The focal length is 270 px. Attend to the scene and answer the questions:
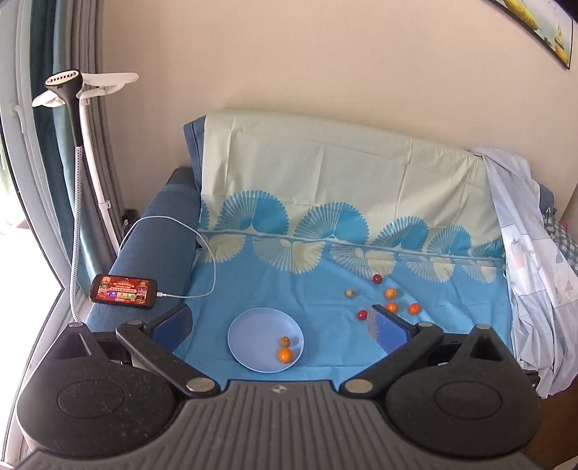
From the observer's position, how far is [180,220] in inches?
29.90

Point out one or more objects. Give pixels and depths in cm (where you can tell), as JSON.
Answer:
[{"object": "phone", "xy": [124, 291], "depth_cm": 50.6}, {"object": "small green-brown fruit", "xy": [284, 340], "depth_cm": 64.7}, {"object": "pale blue plate", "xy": [253, 325], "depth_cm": 67.8}, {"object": "white charging cable", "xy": [214, 270]}, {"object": "garment steamer stand", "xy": [78, 145], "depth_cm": 60.0}]

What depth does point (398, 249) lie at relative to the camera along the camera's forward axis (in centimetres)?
96.2

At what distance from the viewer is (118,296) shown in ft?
1.61

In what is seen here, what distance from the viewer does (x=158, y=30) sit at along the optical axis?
0.65 meters

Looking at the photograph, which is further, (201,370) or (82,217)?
(82,217)

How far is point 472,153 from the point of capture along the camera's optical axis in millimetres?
876

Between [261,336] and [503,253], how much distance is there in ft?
4.11

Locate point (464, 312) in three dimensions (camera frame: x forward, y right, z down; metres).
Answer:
(0.770, 0.647, 0.249)

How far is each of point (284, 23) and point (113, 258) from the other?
1.14 meters

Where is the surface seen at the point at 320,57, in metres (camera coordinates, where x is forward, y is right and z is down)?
(0.736, 0.130, -0.614)

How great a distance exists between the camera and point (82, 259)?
905 mm

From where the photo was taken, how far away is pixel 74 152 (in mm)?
621

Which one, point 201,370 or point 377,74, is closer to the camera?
point 201,370

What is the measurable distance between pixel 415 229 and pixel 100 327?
101.6 centimetres

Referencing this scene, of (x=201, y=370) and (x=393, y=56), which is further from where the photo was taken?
(x=393, y=56)

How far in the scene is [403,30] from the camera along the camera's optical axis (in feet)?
2.11

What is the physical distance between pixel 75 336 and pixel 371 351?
0.72 meters
